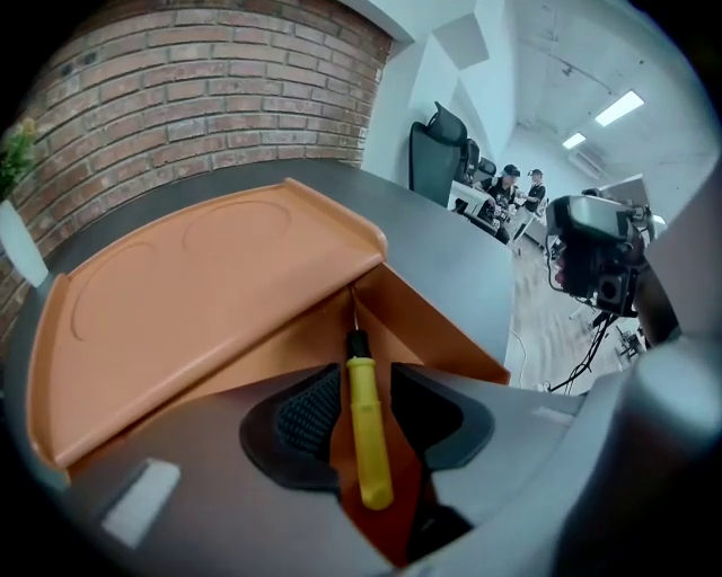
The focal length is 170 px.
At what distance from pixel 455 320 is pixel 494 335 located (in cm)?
6.0

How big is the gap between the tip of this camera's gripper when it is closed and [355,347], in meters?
0.017

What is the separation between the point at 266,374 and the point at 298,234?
0.327ft

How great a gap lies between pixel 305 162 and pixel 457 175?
56.53 inches

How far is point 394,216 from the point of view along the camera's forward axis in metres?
0.335

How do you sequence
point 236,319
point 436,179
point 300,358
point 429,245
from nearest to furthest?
point 236,319
point 300,358
point 429,245
point 436,179

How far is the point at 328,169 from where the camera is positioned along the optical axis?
51.6 centimetres

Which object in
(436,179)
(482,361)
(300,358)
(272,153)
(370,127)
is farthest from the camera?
(436,179)

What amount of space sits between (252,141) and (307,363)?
0.693 meters

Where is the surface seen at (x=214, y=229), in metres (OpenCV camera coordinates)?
(-0.102, -0.039, 0.093)

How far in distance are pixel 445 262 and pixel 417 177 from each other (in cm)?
65.3

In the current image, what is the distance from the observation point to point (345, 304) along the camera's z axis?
0.152 metres

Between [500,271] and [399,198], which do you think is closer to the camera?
[500,271]

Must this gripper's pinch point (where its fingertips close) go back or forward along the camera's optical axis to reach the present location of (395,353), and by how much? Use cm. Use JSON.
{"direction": "forward", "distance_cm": 2.4}

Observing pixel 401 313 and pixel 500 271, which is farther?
pixel 500 271

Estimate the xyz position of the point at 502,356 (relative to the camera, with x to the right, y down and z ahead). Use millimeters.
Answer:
(159, 81, 155)

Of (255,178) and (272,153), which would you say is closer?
(255,178)

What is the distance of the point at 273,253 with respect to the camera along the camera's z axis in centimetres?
9.2

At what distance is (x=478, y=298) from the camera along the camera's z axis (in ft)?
0.708

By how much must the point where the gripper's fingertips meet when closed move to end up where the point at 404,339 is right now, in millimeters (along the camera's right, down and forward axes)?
(26, -8, 27)

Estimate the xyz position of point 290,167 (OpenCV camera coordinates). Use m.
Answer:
(-0.236, -0.386, 0.466)

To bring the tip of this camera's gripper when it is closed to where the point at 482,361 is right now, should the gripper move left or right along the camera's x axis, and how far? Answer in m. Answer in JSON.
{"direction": "right", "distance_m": 0.069}

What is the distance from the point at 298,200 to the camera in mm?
138

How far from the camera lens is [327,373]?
3.17 inches

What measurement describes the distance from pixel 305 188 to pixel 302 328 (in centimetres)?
12.4

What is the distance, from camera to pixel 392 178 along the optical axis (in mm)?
761

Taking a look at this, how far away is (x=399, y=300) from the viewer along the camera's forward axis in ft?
0.400
